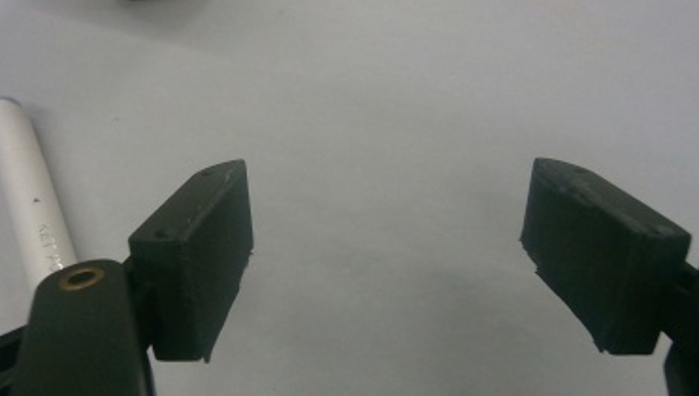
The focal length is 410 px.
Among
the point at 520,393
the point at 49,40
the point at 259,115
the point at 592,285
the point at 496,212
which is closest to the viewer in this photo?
the point at 592,285

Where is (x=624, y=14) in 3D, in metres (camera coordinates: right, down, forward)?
(0.125, -0.084, 0.180)

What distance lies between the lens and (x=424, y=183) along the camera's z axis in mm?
141

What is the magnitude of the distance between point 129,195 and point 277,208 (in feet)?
0.168

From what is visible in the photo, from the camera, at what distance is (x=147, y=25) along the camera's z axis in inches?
7.10

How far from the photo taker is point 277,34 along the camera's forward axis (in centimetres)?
17.7

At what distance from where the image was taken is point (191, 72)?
0.545 feet

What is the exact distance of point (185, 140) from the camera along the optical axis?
150mm

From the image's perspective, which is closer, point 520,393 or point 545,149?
point 520,393

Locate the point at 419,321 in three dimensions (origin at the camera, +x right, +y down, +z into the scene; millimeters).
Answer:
(20, 36, 119)

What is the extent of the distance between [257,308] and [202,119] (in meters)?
0.076

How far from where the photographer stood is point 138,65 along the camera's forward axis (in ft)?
0.554

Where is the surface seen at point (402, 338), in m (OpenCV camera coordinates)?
(0.015, 0.040, 0.117)

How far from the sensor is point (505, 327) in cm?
11.8

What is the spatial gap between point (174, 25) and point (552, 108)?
6.43 inches

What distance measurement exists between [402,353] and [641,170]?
0.350ft

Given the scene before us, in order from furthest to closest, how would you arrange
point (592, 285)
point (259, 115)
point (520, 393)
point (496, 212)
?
1. point (259, 115)
2. point (496, 212)
3. point (520, 393)
4. point (592, 285)

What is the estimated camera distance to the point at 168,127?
153 mm

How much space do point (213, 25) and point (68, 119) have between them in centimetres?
7.0

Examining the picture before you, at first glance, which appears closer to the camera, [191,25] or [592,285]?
[592,285]

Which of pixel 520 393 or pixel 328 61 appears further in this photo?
pixel 328 61

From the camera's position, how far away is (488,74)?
16.4cm

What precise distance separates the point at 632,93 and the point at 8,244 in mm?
229
